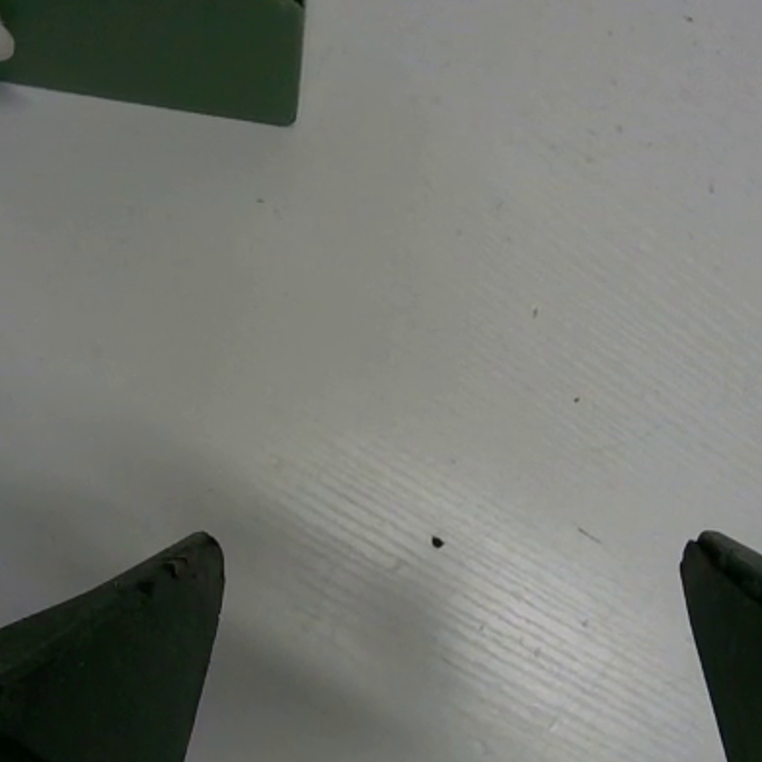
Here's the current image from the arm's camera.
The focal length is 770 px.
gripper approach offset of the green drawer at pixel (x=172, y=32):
145 mm
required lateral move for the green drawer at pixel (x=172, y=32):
left
